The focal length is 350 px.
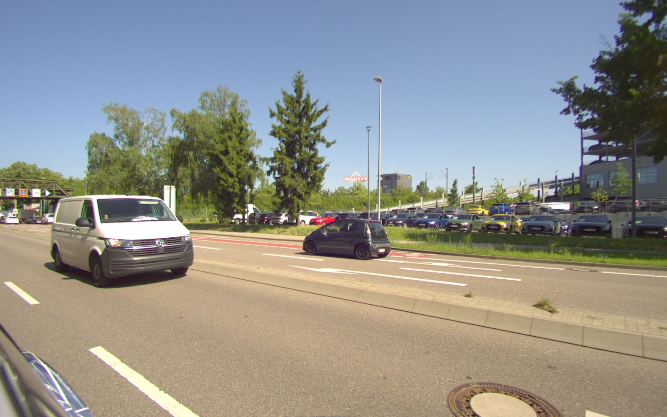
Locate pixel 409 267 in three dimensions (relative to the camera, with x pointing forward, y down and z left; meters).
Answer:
(10.61, 1.78, -2.47)

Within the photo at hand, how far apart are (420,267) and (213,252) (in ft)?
28.4

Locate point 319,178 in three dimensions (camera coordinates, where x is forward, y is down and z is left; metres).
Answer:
(28.70, -2.29, 0.71)

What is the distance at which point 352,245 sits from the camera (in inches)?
476

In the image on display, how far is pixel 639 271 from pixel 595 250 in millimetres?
4060

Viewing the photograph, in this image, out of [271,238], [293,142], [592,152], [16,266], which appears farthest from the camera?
[592,152]

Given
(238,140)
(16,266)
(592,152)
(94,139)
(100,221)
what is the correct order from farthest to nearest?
(592,152)
(94,139)
(238,140)
(16,266)
(100,221)

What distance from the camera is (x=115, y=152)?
5104cm

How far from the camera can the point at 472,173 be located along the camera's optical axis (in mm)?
50723

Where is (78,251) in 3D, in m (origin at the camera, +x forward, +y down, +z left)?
(8.20, 1.01, 5.91)

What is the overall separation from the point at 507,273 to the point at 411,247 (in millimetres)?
3268

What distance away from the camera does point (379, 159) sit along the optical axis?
22.3 meters

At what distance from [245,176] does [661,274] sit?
3050 centimetres

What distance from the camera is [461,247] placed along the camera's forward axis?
1679 centimetres

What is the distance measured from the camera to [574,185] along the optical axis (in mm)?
77597

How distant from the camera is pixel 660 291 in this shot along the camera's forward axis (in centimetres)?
669

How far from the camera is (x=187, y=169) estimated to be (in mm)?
36401

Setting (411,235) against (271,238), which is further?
(271,238)

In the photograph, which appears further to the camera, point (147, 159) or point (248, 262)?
point (147, 159)

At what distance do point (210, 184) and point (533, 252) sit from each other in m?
30.4

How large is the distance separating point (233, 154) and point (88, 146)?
3087 cm

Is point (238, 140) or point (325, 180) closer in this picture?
point (325, 180)

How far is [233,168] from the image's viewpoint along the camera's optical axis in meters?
33.2
